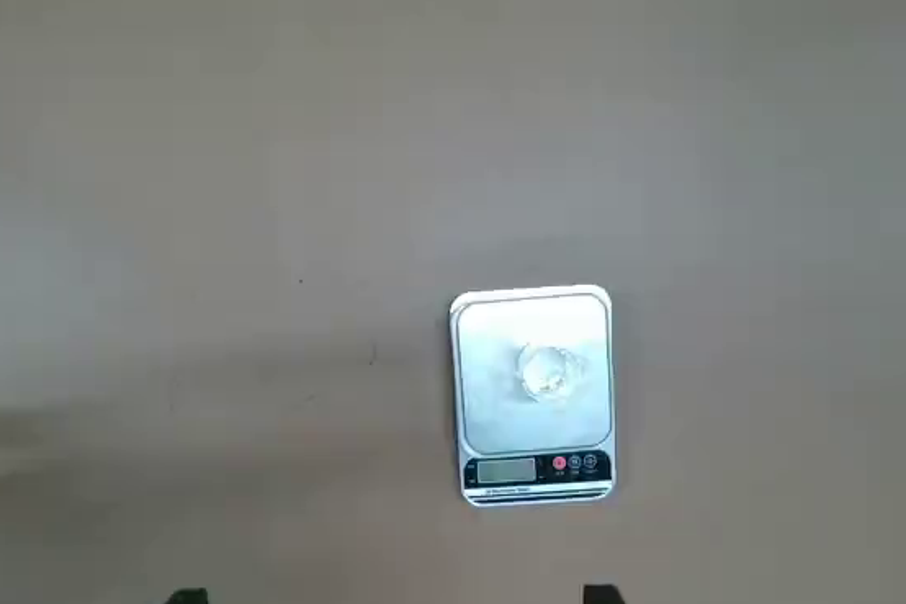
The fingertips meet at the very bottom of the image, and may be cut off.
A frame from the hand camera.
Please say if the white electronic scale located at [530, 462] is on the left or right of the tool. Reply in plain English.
Right, no doubt.
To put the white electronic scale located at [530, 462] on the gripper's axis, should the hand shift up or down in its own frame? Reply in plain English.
It's down in the gripper's frame.
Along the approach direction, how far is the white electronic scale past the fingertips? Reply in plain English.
42.8 cm or so.
